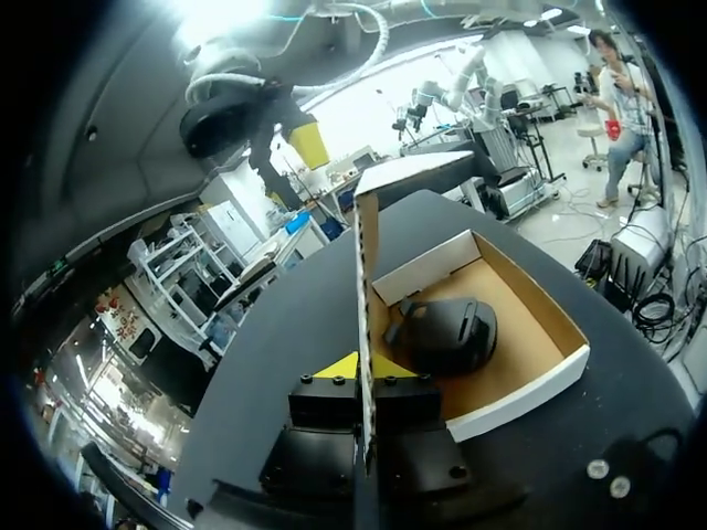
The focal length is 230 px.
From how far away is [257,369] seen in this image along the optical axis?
0.38 metres

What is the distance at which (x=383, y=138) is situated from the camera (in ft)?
13.05

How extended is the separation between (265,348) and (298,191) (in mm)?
4576

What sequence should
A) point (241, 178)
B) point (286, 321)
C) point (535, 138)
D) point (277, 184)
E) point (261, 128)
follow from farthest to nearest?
point (241, 178), point (535, 138), point (286, 321), point (277, 184), point (261, 128)

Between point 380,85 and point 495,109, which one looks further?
point 380,85

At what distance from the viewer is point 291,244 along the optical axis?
1.66m

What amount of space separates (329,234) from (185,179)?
306.4 cm

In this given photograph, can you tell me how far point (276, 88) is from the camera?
0.16 m

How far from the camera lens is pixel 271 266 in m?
1.38

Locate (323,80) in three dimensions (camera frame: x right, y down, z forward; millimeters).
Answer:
(-748, -3533, 3111)

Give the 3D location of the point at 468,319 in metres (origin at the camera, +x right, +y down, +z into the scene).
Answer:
(0.089, 0.039, 0.181)

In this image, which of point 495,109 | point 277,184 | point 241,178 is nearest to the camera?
point 277,184

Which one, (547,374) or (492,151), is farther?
(492,151)

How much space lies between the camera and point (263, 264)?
1.39 metres

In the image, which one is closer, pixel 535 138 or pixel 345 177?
pixel 535 138

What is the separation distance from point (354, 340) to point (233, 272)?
150.36 inches

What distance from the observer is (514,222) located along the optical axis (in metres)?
1.47

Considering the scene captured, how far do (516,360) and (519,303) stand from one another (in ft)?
0.20

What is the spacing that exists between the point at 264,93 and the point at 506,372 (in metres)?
0.32

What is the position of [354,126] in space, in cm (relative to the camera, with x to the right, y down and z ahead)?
(-19.4, -285.2, 387.4)

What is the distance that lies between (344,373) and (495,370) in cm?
13.7

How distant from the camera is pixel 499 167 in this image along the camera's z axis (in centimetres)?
154.9

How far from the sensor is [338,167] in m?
4.23
